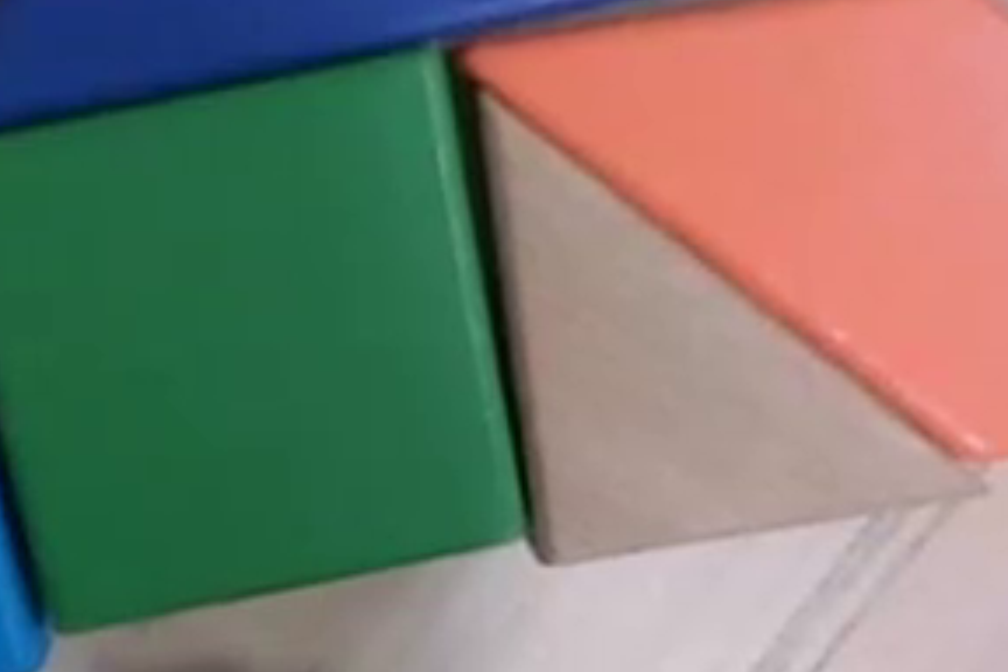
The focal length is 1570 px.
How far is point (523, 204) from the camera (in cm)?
11.3
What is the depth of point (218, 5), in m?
0.11
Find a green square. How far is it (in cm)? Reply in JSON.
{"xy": [236, 320], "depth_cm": 11.4}
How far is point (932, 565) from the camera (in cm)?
13.1
